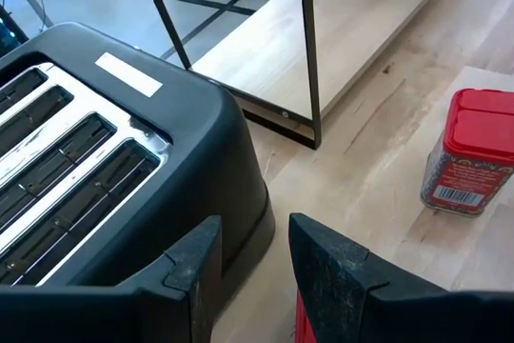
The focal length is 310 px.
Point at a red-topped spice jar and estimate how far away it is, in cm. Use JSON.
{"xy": [479, 153], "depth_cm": 20.6}
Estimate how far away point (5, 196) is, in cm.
20.0
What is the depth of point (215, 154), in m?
0.171
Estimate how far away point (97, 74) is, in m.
0.224
